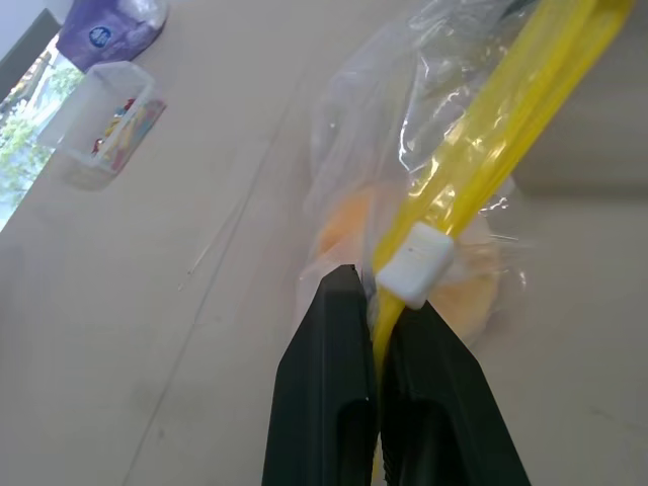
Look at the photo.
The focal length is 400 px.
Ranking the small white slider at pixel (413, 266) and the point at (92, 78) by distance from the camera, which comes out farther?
point at (92, 78)
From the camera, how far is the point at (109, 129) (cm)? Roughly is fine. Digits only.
40
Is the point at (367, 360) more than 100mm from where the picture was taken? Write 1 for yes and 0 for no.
0
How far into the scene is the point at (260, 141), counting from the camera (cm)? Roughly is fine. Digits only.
27
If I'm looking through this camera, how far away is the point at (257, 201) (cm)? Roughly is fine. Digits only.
24
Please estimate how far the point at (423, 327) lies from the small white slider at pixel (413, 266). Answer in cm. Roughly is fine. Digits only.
1
